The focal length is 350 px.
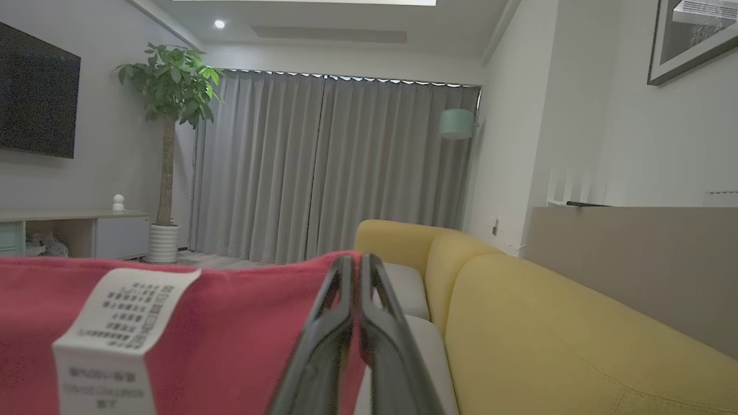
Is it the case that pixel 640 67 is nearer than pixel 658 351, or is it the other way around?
pixel 658 351

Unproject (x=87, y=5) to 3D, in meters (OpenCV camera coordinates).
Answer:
(-2.000, -1.438, 2.431)

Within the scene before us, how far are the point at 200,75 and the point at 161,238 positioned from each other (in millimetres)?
1466

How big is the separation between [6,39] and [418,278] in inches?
109.86

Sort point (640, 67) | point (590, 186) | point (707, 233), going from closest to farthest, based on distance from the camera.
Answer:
point (707, 233) → point (640, 67) → point (590, 186)

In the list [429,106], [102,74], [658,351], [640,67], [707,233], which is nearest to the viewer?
[658,351]

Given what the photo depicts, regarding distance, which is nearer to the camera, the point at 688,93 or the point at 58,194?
the point at 688,93

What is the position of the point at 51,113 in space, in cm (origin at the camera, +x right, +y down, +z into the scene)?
(-204.6, -60.9, 215.2)

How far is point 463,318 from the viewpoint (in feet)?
3.57

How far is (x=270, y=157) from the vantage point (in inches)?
144.88

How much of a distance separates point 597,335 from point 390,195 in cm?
305.4

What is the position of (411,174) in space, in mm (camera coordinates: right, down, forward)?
(417, -320, 3515)

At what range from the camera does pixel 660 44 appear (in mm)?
1220

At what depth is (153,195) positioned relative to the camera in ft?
10.43

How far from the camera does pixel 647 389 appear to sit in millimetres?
376

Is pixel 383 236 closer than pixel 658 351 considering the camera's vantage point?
No

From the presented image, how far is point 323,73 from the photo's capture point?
3589 millimetres

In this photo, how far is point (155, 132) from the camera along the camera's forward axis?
317.1 centimetres

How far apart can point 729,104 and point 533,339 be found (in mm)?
909

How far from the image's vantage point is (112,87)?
2.69 metres

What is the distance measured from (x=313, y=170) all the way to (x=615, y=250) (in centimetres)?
302.2

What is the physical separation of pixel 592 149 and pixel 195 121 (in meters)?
2.95

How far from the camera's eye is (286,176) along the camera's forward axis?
3657 mm
